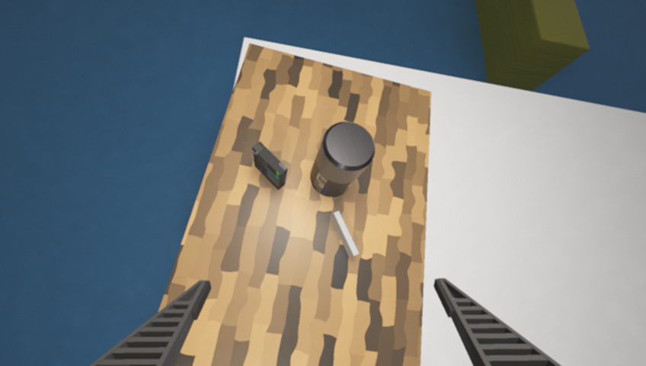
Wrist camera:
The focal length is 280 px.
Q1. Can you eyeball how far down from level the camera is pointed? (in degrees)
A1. approximately 69°

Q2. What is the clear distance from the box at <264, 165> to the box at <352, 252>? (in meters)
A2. approximately 0.084 meters

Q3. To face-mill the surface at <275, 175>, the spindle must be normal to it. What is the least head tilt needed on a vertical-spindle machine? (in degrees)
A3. approximately 89°

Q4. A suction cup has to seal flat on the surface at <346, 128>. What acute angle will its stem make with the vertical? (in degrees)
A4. approximately 0°

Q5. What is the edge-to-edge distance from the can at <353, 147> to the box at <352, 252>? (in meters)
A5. approximately 0.026 meters

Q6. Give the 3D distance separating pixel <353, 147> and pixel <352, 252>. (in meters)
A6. approximately 0.150 meters

